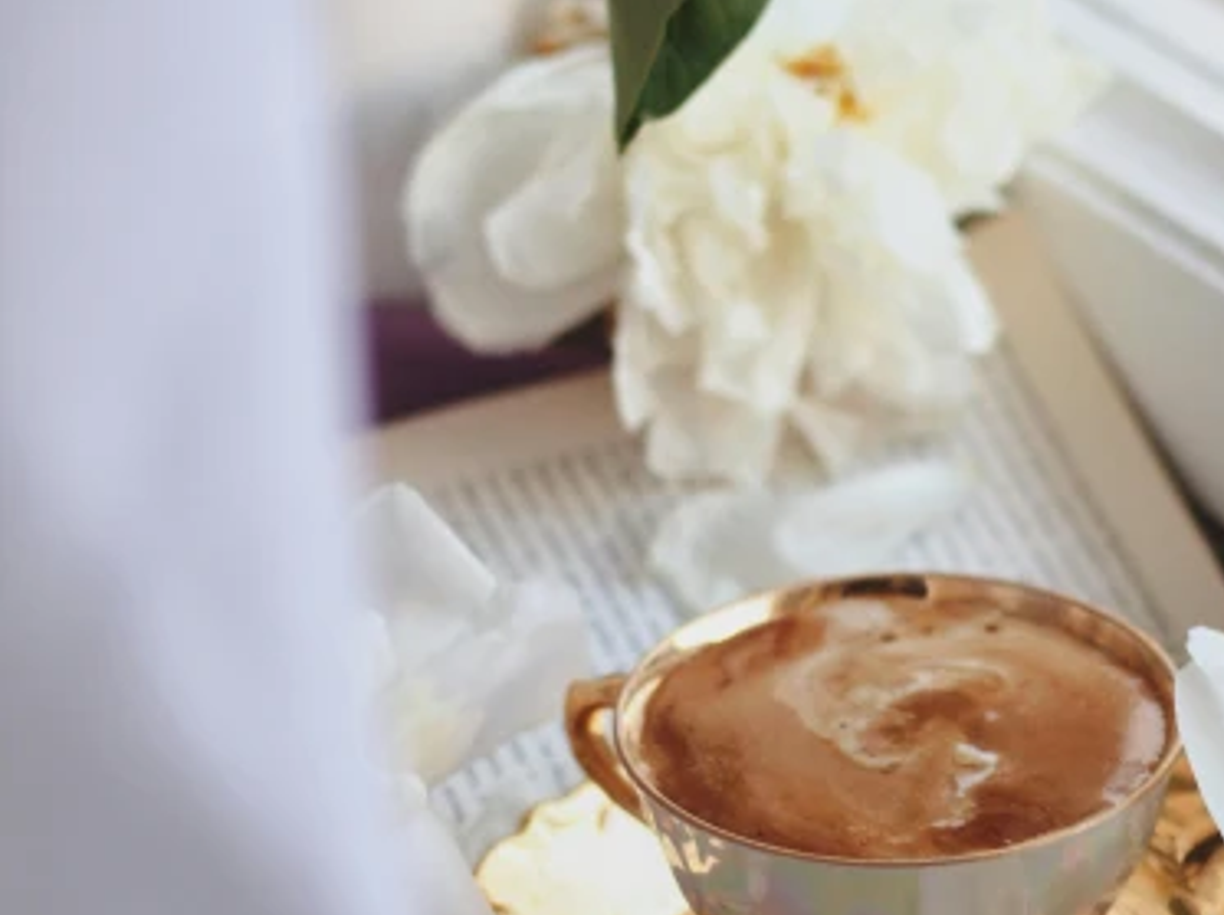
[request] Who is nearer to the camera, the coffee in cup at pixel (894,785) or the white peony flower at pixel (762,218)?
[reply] Closer: the coffee in cup
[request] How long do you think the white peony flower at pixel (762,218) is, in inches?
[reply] About 5.7 in.
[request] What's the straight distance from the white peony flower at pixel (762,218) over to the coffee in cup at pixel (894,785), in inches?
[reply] I get 7.9 in.
